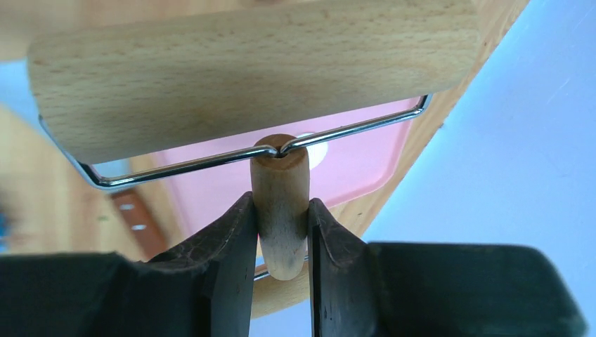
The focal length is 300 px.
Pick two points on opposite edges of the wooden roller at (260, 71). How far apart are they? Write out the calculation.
True span ≈ 12.1 cm
Edge pixels: (38, 104), (476, 40)
Apparent span = √((476 − 38)² + (104 − 40)²) = 443 px
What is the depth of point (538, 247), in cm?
37.4
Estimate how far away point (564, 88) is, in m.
0.355
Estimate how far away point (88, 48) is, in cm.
7.0
